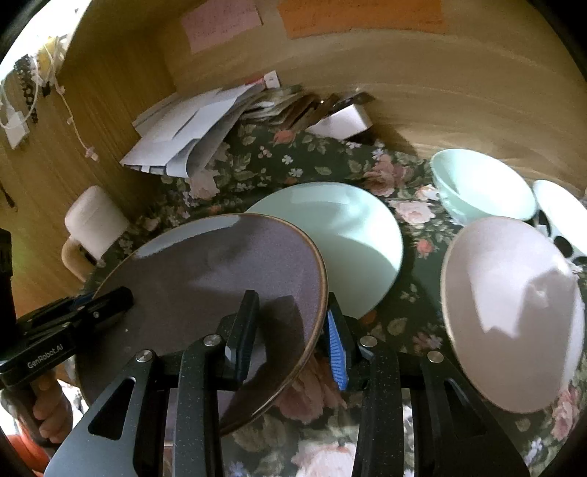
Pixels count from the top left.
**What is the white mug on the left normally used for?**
Holding drinks

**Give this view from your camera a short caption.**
Gripper among dishes on floral cloth

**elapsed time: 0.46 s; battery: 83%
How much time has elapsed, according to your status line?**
The elapsed time is 0.46 s.

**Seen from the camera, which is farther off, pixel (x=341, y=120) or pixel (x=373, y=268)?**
Pixel (x=341, y=120).

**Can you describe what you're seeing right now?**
My black gripper is in front of a large dark oval dish, with pale plates and bowls on a dark floral cloth and papers stacked near a wooden wall.

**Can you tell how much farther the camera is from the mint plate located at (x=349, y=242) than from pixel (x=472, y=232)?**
89 mm.

